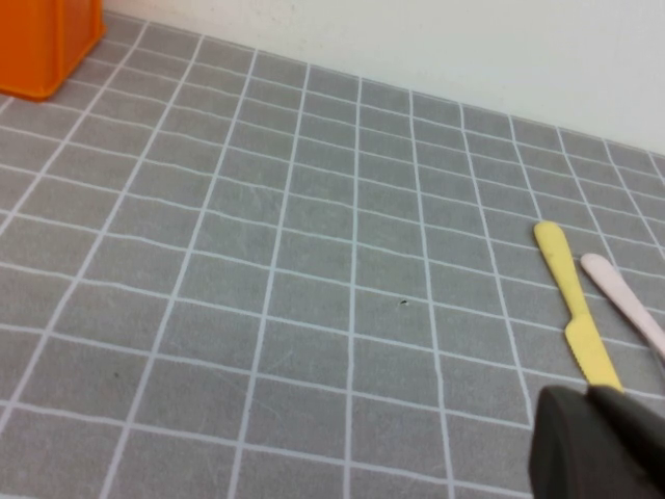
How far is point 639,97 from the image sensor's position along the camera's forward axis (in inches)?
21.53

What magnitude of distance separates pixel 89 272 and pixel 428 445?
189mm

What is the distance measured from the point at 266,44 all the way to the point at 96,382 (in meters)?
0.350

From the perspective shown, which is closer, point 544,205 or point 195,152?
point 195,152

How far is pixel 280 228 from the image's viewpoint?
38.3 centimetres

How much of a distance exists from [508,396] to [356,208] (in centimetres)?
15.5

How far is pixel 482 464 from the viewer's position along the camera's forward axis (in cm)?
29.9

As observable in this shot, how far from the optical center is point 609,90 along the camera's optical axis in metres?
0.544

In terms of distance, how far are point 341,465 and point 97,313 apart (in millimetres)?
137

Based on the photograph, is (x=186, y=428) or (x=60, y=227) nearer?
(x=186, y=428)

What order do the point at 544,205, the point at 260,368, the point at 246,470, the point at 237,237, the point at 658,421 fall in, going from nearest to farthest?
1. the point at 658,421
2. the point at 246,470
3. the point at 260,368
4. the point at 237,237
5. the point at 544,205

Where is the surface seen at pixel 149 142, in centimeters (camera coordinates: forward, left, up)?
(41.1, 11.8, 7.8)

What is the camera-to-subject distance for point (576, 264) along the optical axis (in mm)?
428

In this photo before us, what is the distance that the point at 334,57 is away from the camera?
1.762 feet

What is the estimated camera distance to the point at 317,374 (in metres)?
0.312

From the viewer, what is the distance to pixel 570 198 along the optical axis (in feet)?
1.609

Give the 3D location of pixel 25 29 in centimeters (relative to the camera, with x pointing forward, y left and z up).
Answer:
(37.6, 18.0, 13.8)

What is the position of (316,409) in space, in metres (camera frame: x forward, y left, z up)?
(0.297, 0.007, -0.069)

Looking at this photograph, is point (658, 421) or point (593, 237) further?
point (593, 237)

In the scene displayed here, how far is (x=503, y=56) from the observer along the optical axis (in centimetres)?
52.9

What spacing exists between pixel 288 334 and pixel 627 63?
0.392m

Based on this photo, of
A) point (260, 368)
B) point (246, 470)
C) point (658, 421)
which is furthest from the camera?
point (260, 368)

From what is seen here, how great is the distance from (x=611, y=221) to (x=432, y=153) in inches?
5.66
